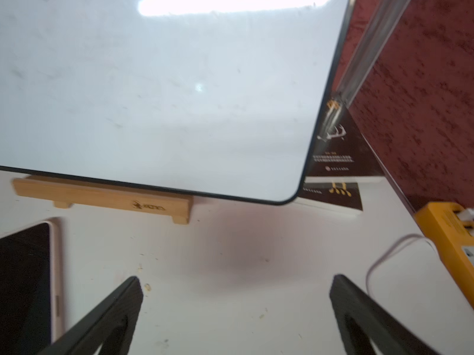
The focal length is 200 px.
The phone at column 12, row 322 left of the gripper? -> yes
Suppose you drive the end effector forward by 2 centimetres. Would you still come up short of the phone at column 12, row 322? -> yes
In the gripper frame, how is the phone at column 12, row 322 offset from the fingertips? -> 21.5 centimetres left, 11.8 centimetres down and 4.9 centimetres forward
